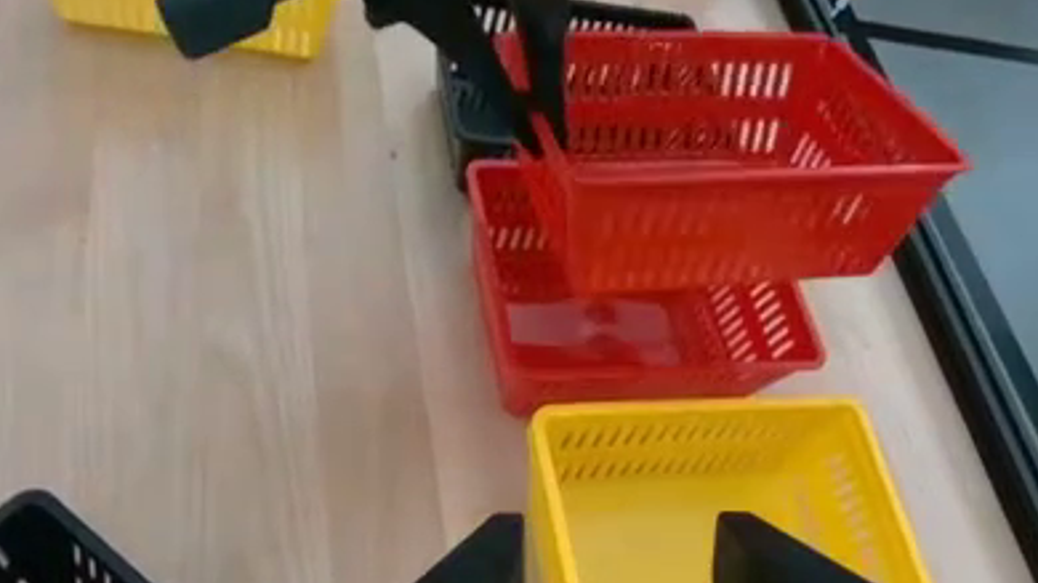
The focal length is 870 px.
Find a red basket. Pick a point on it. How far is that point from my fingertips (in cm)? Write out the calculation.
Where the fingertips would meet: at (617, 547), depth ~ 10.9 cm
Red basket: at (730, 190), depth ~ 28.6 cm
Forward = object depth - fingertip depth = 28.6 - 10.9 = 17.7 cm
Right of the fingertips ~ 5.5 cm
Down from the fingertips ~ -8.8 cm
Straight-line distance = sqrt(forward**2 + right**2 + down**2) = sqrt(17.7**2 + 5.5**2 + (-8.8)**2) = 20.5 cm
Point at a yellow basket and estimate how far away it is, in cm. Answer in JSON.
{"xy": [642, 464], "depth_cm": 37.1}
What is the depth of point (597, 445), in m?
0.348
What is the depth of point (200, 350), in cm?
36.3
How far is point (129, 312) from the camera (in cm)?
36.1
